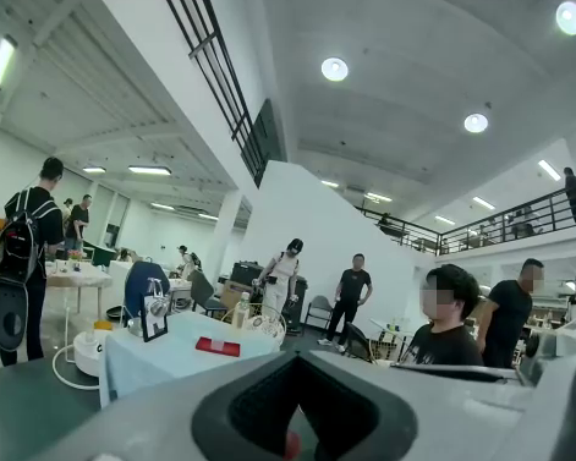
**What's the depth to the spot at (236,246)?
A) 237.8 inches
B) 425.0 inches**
A

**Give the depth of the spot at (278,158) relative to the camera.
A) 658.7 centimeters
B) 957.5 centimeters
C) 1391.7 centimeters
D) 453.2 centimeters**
A

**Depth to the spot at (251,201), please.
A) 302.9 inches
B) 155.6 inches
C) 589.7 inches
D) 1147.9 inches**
B

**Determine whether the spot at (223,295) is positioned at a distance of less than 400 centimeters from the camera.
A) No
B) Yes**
B

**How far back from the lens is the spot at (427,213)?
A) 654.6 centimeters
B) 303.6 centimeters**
A

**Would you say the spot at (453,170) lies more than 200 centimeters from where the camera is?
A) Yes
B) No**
A

